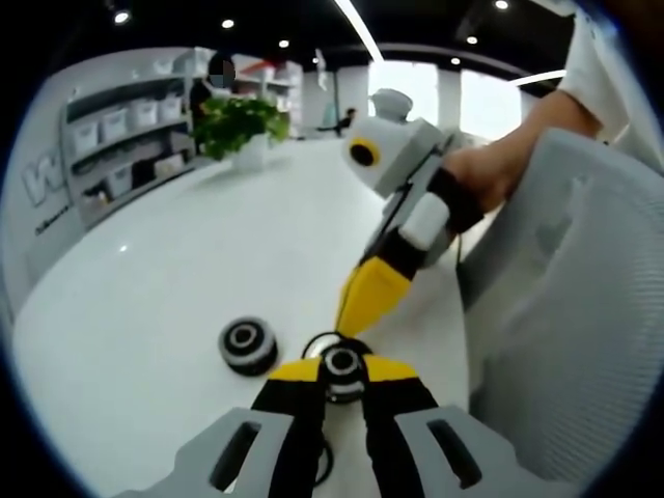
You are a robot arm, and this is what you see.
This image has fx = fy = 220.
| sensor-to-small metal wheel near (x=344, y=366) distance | 4.7 in |
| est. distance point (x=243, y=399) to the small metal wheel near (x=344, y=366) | 2.9 in |
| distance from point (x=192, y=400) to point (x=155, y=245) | 12.7 in |
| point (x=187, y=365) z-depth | 5.1 in |
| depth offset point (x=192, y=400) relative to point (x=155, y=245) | -7.6 in |
